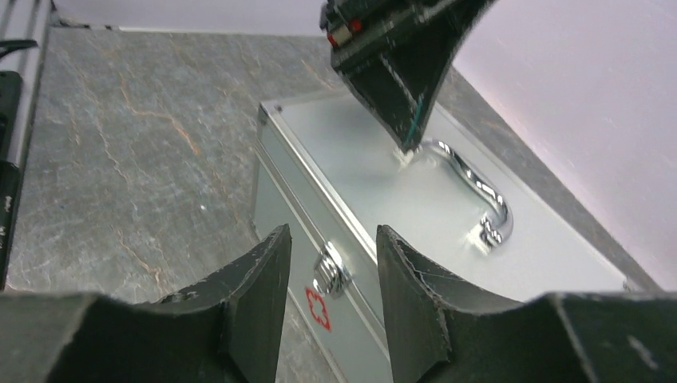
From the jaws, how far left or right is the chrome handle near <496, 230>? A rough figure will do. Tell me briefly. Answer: Probably 102mm to the right.
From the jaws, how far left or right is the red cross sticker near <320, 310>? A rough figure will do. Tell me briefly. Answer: Probably 12mm to the left.
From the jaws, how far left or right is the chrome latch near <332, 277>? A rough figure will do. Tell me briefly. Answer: Probably 1mm to the left.
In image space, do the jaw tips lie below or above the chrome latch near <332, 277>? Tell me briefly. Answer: In the image, the jaw tips are above the chrome latch near <332, 277>.
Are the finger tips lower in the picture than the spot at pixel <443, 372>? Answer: No.
